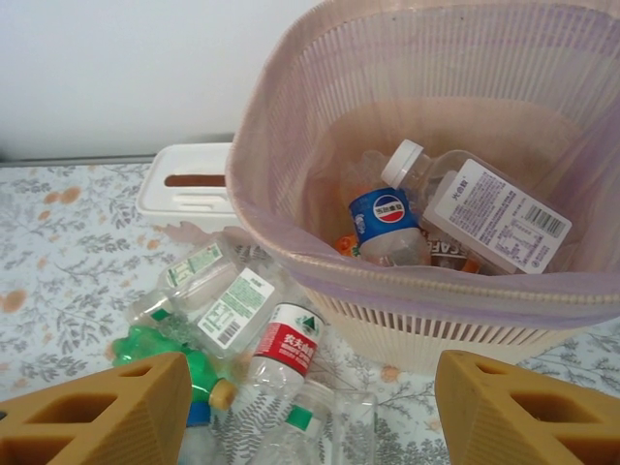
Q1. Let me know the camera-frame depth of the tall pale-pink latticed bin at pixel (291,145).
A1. 31 centimeters

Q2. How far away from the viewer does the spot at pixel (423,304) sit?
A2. 19 centimeters

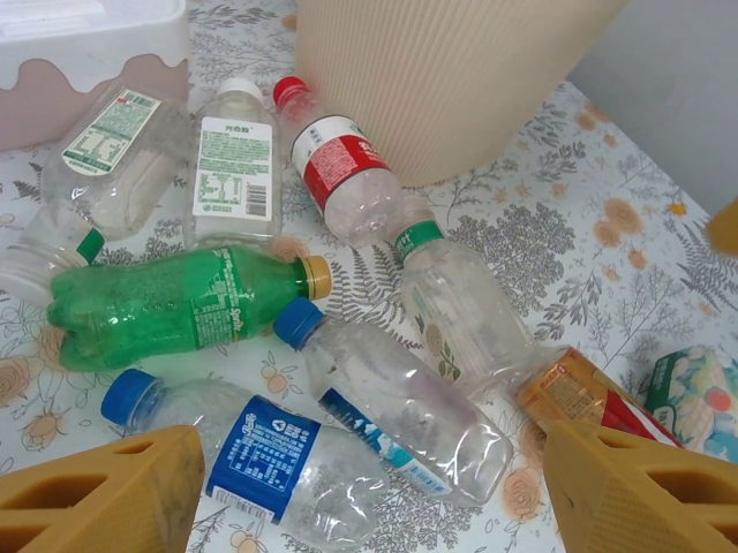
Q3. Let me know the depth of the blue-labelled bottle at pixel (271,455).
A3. 23 centimeters

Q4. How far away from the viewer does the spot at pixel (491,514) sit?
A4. 30 centimeters

